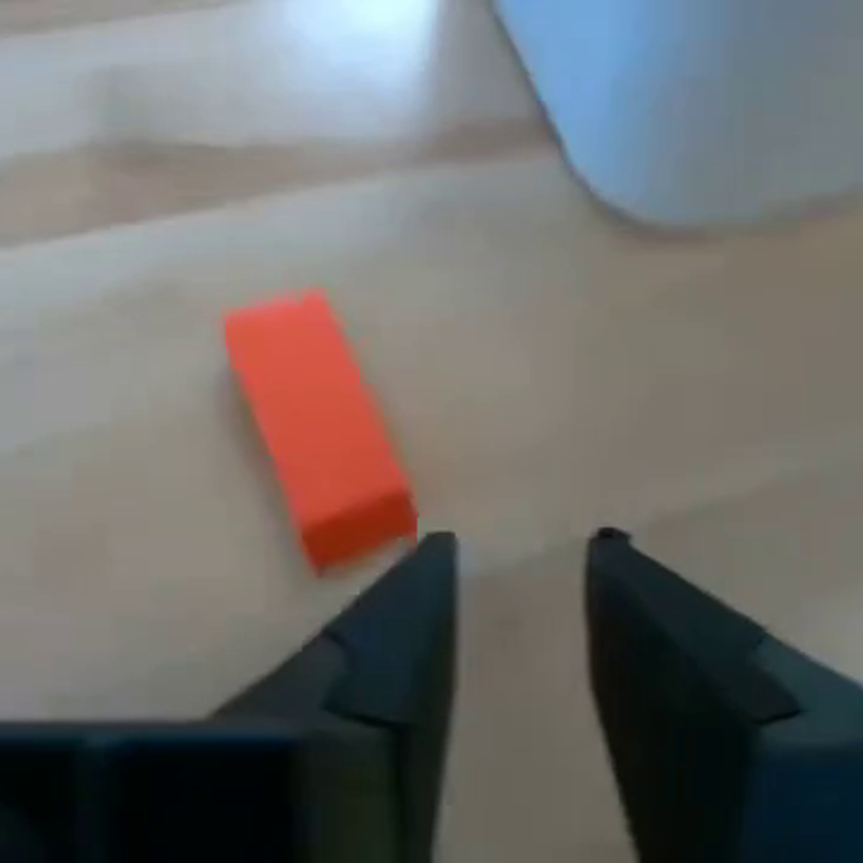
Along where the gripper points, the separation between its tips and the small orange-red block is 31mm.
Aiming the end effector at the small orange-red block requires, in the camera image, a move up.
From the hand's current position, the small orange-red block is to the left.
